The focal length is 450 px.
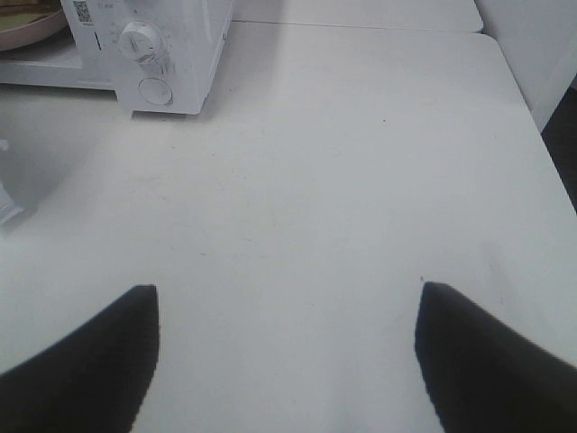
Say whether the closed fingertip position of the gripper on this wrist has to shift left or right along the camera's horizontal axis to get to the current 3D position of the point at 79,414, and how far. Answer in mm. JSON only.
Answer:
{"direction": "left", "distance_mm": 35}

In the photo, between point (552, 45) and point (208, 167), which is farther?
point (552, 45)

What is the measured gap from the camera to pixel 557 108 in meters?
0.70

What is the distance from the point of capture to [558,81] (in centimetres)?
55.4

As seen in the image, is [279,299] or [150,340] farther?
[279,299]

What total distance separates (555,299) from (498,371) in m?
0.37

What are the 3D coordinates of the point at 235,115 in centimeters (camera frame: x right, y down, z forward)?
(-6.4, -10.3, 54.9)

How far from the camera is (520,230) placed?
441 mm

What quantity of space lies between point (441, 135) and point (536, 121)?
0.528ft

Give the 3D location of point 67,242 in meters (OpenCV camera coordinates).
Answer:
(-0.205, 0.040, 0.420)

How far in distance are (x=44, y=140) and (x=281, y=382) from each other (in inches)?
14.89

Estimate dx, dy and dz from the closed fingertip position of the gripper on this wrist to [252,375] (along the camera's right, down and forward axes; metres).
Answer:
(-0.027, 0.102, 0.221)

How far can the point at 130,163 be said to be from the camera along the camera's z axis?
48.9cm

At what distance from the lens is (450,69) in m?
0.63

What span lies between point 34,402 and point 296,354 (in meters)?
0.30

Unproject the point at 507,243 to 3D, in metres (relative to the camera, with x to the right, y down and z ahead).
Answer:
(0.207, 0.042, 0.430)

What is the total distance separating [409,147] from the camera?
1.697 feet

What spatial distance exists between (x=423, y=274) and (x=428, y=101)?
26.4cm

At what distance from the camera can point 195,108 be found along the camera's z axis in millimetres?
515

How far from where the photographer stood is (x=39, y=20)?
1.719ft

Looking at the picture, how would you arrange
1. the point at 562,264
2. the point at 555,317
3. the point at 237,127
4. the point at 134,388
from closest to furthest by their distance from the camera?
the point at 134,388
the point at 555,317
the point at 562,264
the point at 237,127

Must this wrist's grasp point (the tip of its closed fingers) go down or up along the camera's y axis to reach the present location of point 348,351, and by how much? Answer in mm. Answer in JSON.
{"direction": "down", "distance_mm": 88}

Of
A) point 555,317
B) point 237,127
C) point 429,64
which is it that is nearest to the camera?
point 555,317

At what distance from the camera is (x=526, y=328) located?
1.221ft

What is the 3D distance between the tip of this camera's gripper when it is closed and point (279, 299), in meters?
0.27

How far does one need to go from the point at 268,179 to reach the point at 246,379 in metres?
0.21

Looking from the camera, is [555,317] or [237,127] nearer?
[555,317]
